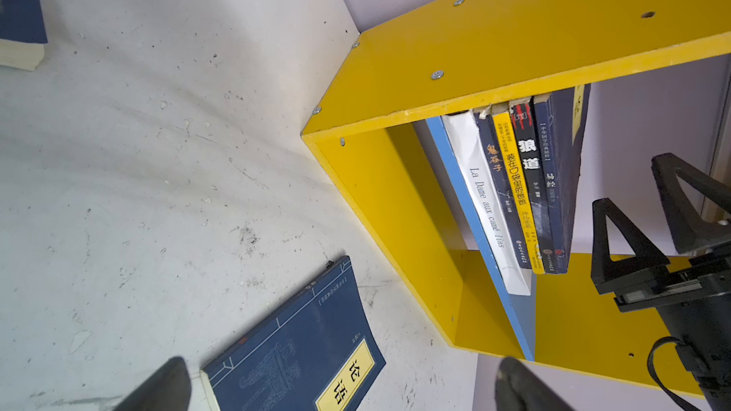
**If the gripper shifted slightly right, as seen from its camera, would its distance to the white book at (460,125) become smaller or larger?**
smaller

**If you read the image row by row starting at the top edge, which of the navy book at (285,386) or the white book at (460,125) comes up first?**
the white book

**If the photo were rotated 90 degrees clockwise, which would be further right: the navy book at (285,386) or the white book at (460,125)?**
the white book

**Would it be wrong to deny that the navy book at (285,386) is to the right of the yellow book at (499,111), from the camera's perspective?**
no

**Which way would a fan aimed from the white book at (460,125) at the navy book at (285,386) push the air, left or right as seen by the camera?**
left

